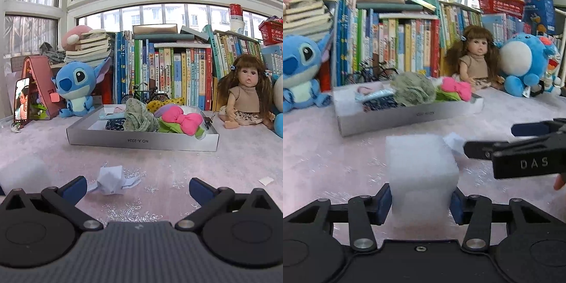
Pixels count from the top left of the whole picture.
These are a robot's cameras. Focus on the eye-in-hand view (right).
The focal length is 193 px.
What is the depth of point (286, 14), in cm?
36.5
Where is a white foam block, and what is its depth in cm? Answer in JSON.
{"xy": [422, 169], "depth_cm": 12.0}
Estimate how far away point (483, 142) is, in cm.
17.6
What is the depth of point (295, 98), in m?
0.38
